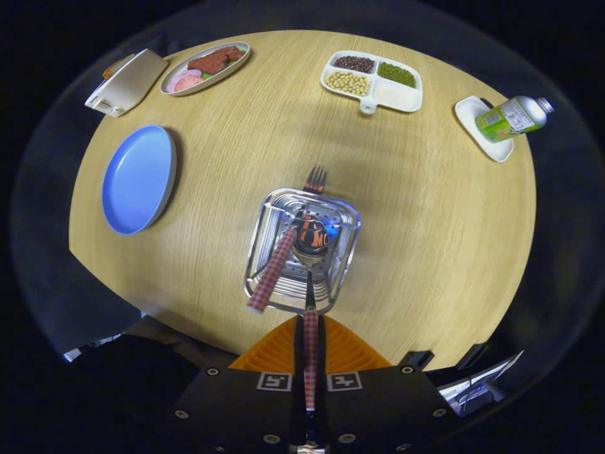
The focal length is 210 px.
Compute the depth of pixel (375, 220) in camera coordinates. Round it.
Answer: About 23 centimeters.
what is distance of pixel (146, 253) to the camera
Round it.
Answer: About 27 centimeters.
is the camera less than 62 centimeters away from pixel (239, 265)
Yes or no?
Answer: Yes.
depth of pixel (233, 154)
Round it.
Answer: About 25 centimeters.
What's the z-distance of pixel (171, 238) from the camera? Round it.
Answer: About 26 centimeters.
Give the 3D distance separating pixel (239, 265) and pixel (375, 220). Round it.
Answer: About 18 centimeters.
